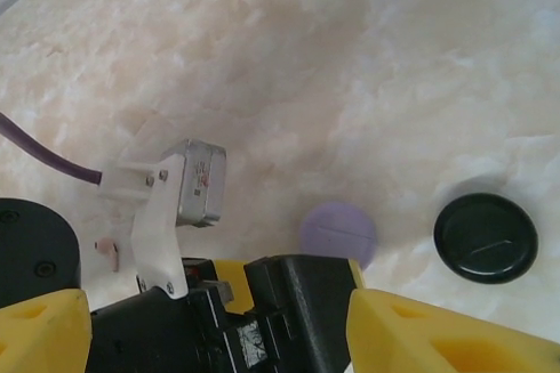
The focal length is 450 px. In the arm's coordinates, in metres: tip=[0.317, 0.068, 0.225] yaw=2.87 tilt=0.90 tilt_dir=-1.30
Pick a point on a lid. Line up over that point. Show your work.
Lid: pixel (486, 238)
Spot straight below the gripper: (413, 286)
Offset right in the picture ≈ 0.043 m
Offset up in the picture ≈ 0.024 m
Picture right, in the arm's axes = (cos(yaw), sin(yaw)) = (cos(2.87), sin(2.87)) = (-0.963, 0.268)
Picture up, in the arm's axes = (-sin(yaw), cos(yaw)) = (-0.268, -0.963)
Move = offset right × picture right + offset up × picture up = 0.043 × (-0.963, 0.268) + 0.024 × (-0.268, -0.963) = (-0.048, -0.012) m
New position = tip + move = (0.317, 0.068) + (-0.048, -0.012) = (0.269, 0.056) m
Distance to move = √((-0.048)² + (-0.012)²) = 0.049 m
Lined up already (within 0.02 m)? 0.049 ≥ 0.02, so no
